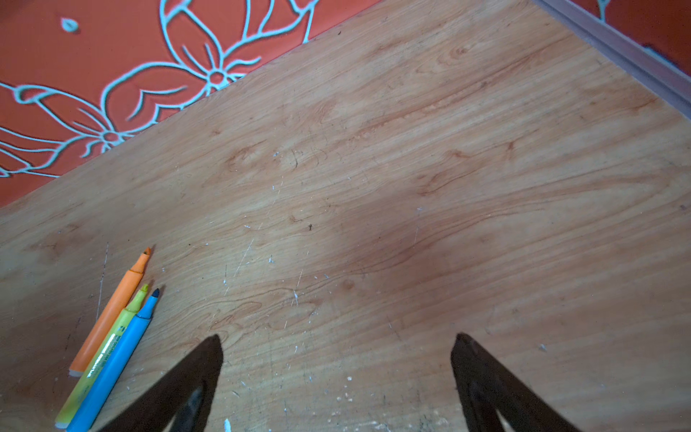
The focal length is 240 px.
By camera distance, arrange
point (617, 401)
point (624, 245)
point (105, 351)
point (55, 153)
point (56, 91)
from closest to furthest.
point (617, 401)
point (624, 245)
point (105, 351)
point (56, 91)
point (55, 153)

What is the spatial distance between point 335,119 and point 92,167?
1.480ft

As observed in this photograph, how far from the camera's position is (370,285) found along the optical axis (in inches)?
7.48

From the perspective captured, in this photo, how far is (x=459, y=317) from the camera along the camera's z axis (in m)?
0.163

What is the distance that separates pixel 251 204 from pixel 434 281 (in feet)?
0.641

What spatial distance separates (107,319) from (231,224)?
155mm

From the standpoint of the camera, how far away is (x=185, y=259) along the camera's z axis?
0.264 meters

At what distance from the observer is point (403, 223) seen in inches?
7.95

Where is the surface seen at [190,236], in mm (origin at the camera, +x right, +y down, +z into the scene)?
(-167, 29, 274)

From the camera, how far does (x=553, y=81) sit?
21.0cm

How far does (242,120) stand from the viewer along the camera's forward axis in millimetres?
333

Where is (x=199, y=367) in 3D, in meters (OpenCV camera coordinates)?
(-0.045, 0.048, 0.079)

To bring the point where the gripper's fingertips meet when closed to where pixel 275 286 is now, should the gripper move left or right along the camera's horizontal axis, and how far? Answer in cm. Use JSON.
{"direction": "left", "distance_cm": 5.4}

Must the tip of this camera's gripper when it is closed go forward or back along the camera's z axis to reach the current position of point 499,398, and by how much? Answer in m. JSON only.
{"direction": "back", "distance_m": 0.026}

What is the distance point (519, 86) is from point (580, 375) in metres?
0.211

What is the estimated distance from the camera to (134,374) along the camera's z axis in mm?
227

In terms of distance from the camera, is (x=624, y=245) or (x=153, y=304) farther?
(x=153, y=304)

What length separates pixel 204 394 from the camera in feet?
0.271

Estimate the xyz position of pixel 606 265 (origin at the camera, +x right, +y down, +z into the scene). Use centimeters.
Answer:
(16.7, 3.3, 15.0)

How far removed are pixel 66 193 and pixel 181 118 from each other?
24.6 cm

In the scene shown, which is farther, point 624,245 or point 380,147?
point 380,147

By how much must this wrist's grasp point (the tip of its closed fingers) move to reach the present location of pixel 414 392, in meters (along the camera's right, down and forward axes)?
(0.050, 0.059, 0.060)

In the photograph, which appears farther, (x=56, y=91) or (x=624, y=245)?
(x=56, y=91)

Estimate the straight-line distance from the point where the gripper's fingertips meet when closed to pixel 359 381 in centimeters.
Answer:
9.5

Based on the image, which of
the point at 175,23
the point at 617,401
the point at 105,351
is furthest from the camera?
the point at 175,23

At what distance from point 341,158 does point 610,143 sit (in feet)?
0.685

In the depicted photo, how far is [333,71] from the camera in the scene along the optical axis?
1.027ft
